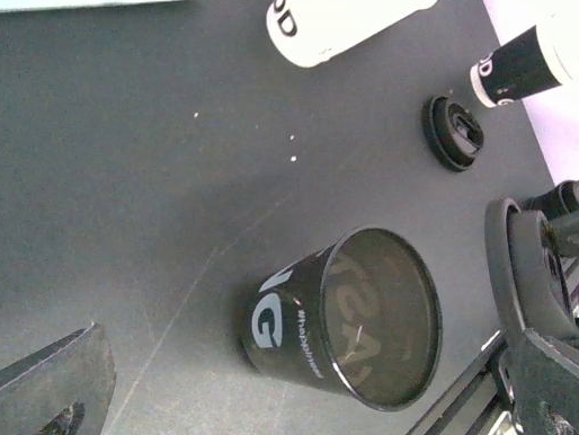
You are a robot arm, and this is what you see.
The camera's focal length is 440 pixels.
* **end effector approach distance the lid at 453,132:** 0.38 m
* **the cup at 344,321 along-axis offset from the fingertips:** 0.15 m
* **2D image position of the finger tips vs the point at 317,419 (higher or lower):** higher
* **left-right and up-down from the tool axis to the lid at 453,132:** 0.14 m to the right and 0.06 m down
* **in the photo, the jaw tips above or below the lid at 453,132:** below
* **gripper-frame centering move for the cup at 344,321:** 0.02 m to the right and 0.12 m down
